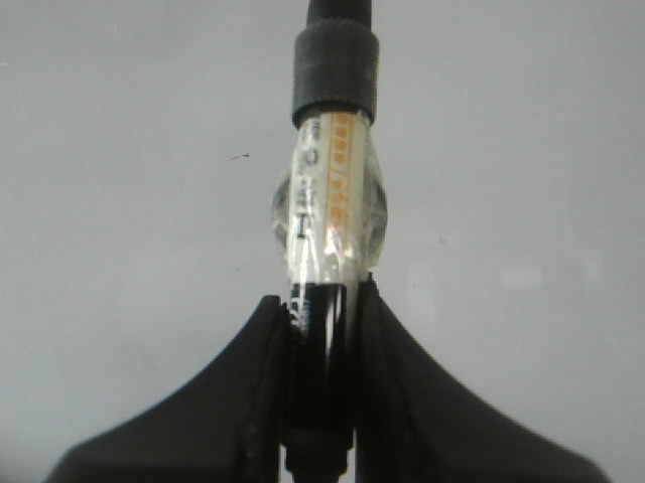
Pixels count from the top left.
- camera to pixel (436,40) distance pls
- 0.203 m
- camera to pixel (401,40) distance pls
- 0.204 m
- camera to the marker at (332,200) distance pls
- 0.112 m
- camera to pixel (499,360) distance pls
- 0.277 m
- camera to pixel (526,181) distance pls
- 0.229 m
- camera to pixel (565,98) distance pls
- 0.211 m
